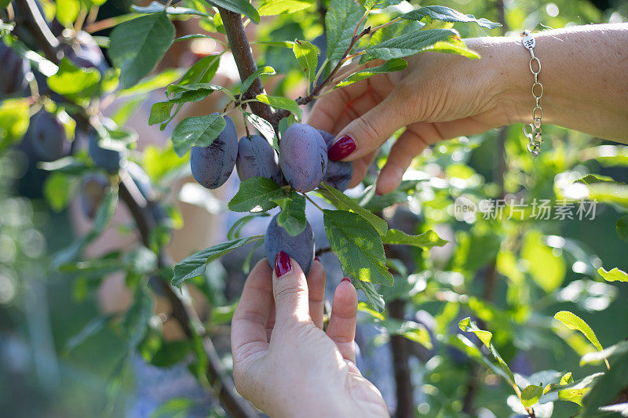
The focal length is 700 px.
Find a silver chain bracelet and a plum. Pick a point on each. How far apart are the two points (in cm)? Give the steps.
Silver chain bracelet: pixel (535, 90), depth ≈ 43.4 cm
Plum: pixel (216, 158), depth ≈ 35.9 cm
Difference across the image ≈ 19.3 cm
Depth difference = 43.4 − 35.9 = 7.5 cm
Total distance = √(difference across the image² + depth difference²) = √(19.3² + 7.5²) = 20.7 cm
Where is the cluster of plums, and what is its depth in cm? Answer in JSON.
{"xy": [287, 169], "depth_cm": 35.3}
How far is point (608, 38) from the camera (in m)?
0.41
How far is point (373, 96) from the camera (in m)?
0.49
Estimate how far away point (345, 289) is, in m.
0.38
